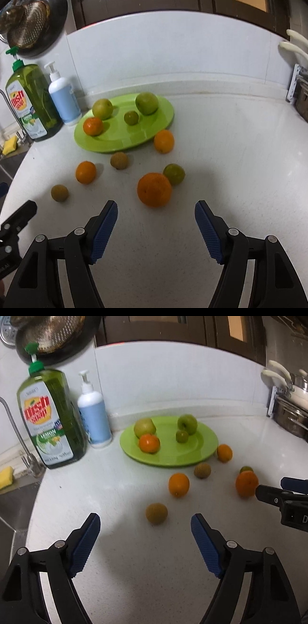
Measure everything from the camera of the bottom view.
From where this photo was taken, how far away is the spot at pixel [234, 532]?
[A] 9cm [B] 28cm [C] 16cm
[C]
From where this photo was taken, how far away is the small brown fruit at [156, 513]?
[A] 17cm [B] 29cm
[A]
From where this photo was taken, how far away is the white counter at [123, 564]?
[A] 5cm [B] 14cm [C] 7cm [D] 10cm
[B]
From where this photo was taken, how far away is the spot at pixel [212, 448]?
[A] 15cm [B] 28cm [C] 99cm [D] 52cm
[B]
